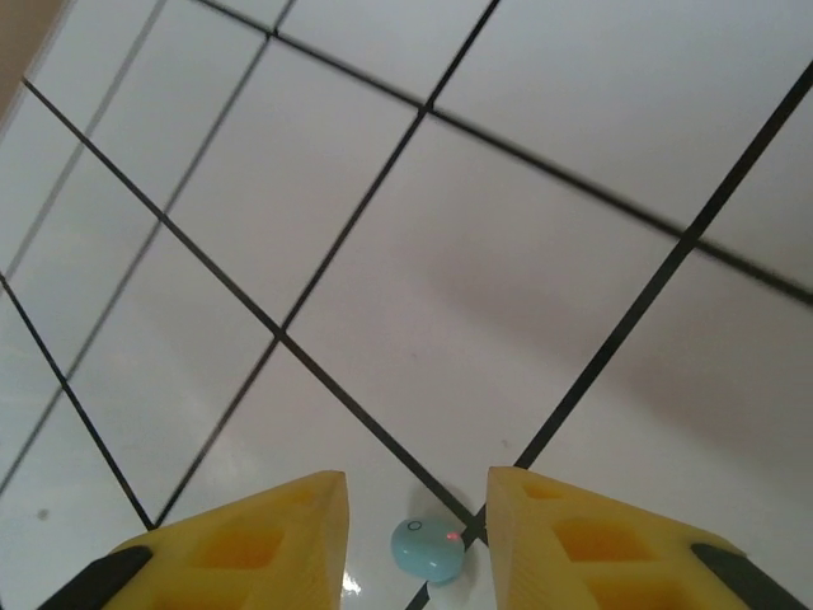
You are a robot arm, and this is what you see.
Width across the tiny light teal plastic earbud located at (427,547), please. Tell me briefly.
Just about 22 mm.
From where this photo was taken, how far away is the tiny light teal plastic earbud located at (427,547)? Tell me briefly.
Maybe 140 mm.
